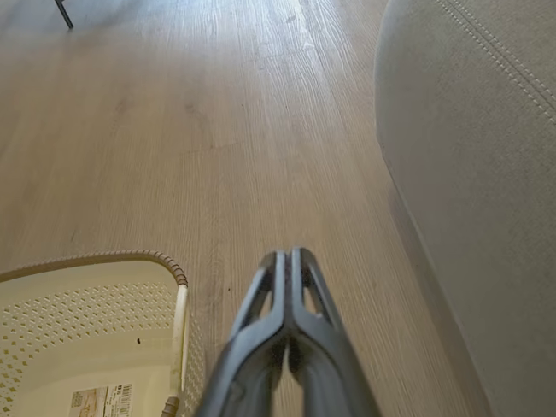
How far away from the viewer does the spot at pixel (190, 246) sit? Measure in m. 0.664 m
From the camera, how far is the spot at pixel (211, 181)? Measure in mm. 750 mm
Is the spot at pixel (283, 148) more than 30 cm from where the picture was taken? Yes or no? yes
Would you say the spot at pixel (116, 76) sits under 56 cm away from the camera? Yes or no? no
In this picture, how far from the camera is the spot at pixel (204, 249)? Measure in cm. 65.7 cm
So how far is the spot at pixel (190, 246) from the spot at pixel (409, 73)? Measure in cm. 41.5 cm
